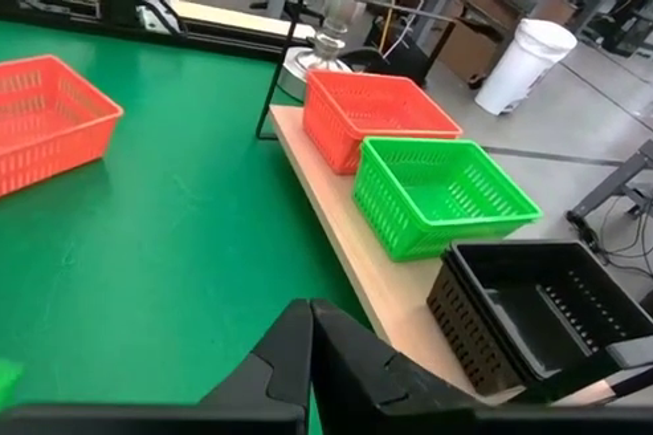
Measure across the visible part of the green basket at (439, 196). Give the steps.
True size ~ 16.2 cm
Edge pixels: (355, 198), (530, 198)
Size in the image = 530 - 355 = 175 px
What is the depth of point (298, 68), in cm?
62.2
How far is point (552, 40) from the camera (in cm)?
256.0
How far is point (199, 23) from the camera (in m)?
0.669
